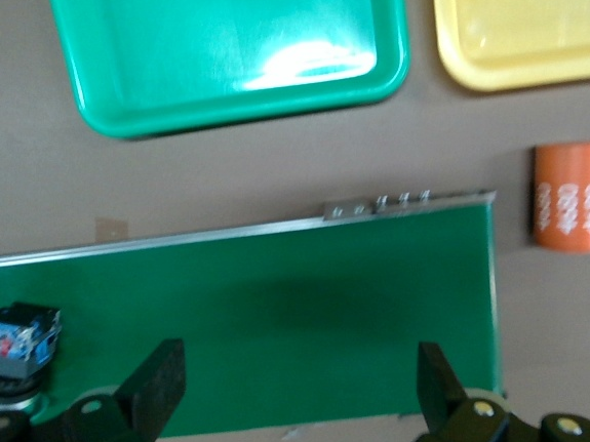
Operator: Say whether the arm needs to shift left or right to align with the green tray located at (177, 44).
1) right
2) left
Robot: 2
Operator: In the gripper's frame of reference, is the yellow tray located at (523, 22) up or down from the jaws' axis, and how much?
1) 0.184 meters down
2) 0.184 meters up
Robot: 2
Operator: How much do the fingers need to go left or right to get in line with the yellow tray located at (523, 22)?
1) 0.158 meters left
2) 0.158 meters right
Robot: 2
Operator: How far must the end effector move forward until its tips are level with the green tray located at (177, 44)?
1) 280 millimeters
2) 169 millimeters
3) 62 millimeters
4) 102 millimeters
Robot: 2
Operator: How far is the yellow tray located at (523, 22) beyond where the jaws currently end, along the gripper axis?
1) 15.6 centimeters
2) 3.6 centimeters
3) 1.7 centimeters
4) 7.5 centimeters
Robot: 1
